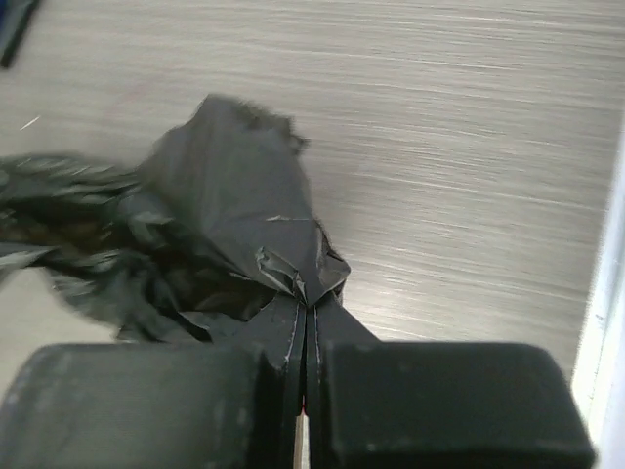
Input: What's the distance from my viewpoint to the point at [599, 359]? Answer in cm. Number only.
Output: 35.9
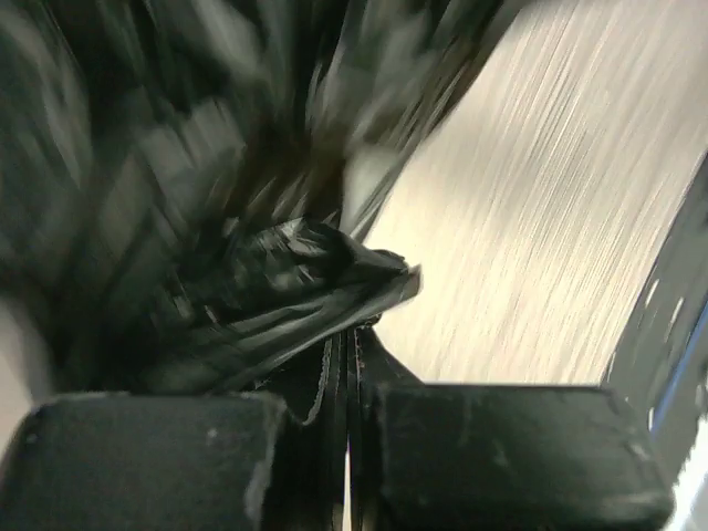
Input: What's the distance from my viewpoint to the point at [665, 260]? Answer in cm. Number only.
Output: 34.1
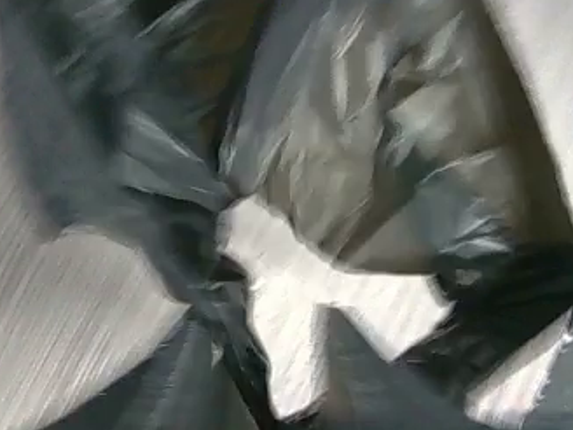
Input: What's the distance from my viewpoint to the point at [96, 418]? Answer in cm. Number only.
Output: 8.2
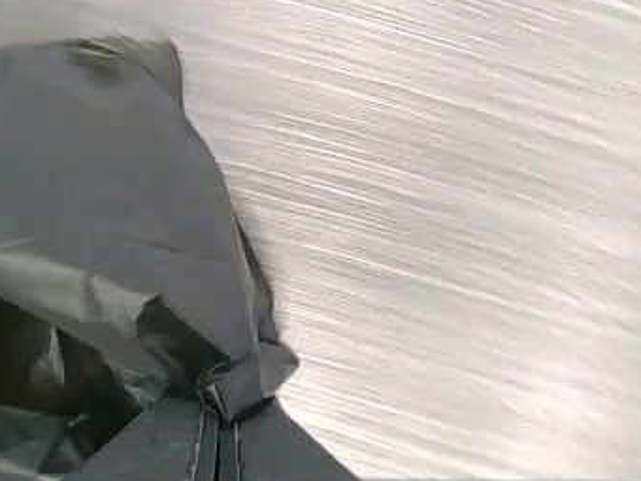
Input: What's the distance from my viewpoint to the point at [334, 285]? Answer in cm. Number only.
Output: 39.6
